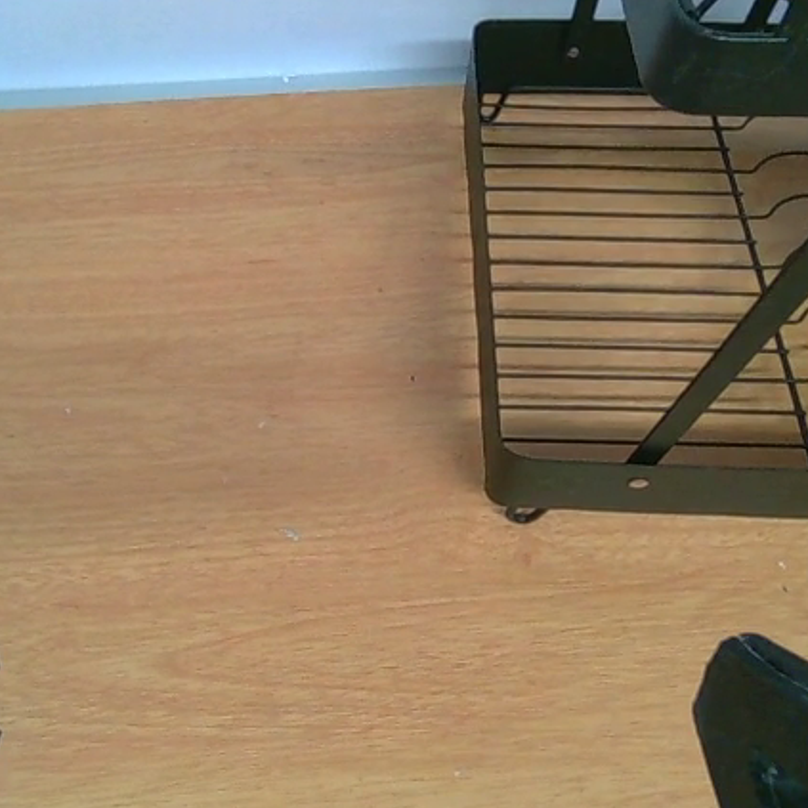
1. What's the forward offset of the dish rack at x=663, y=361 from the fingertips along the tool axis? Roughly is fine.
approx. 30 centimetres
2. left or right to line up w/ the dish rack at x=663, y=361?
right
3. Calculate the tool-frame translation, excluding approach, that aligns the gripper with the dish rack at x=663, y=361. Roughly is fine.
17 centimetres to the right, 8 centimetres down
